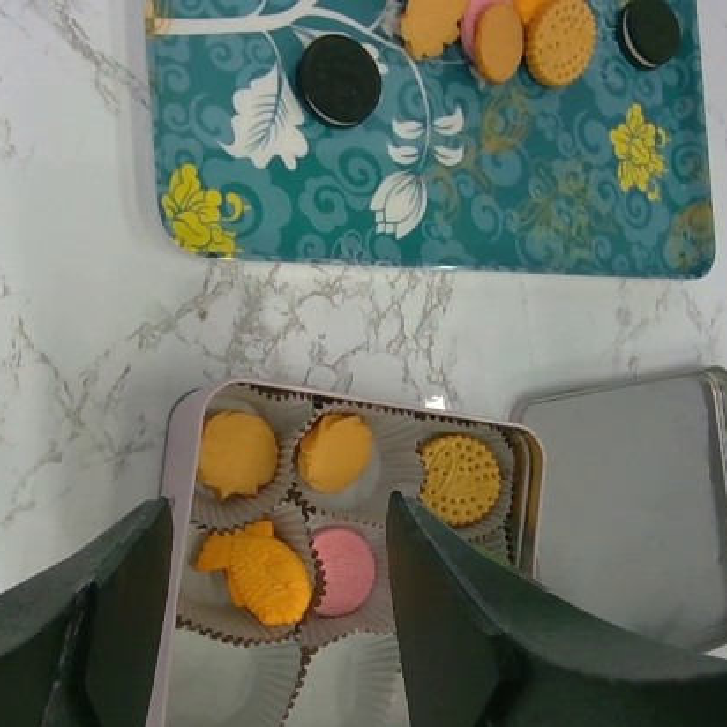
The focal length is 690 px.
> How far left or right of the fingertips is the teal flowered rectangular tray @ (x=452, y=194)? Round it. Don't use digits.
ten centimetres to the right
> Given the gripper's current pointing direction, how far ahead of the fingertips is the teal flowered rectangular tray? Round it. Don't use digits.
twenty-eight centimetres
